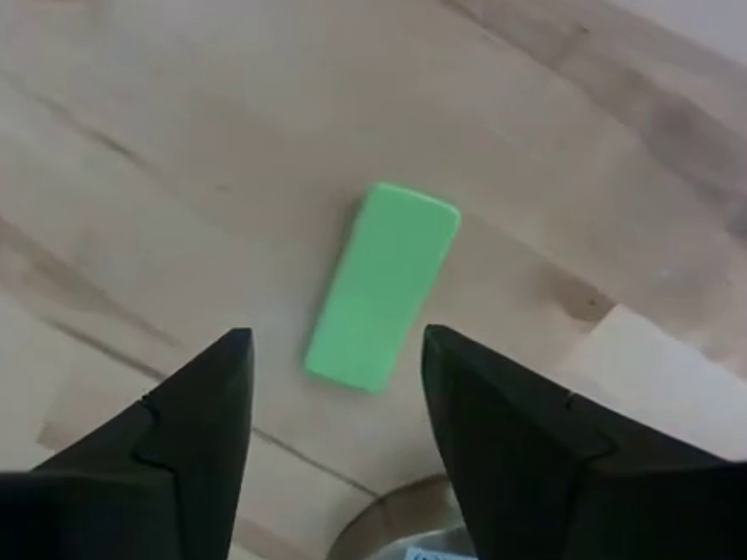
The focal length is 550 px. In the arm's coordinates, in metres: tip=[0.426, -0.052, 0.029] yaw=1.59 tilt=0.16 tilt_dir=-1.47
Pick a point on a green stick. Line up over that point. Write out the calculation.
Green stick: at (382, 287)
Where the gripper would land: (358, 301)
Offset right in the image ≈ 0.006 m
Offset up in the image ≈ 0.004 m
Image right, in the arm's axes = (cos(yaw), sin(yaw)) = (cos(1.59), sin(1.59)) = (-0.019, 1.000)
Image up, in the arm's axes = (-sin(yaw), cos(yaw)) = (-1.000, -0.019)
Move = offset right * image right + offset up * image up = 0.006 * (-0.019, 1.000) + 0.004 * (-1.000, -0.019) = (-0.004, 0.006) m
New position = tip + move = (0.426, -0.052) + (-0.004, 0.006) = (0.422, -0.046) m
Distance to move = sqrt((-0.004)^2 + 0.006^2) = 0.007 m
Lined up before the move (within 0.02 m)? 0.007 < 0.02, so yes
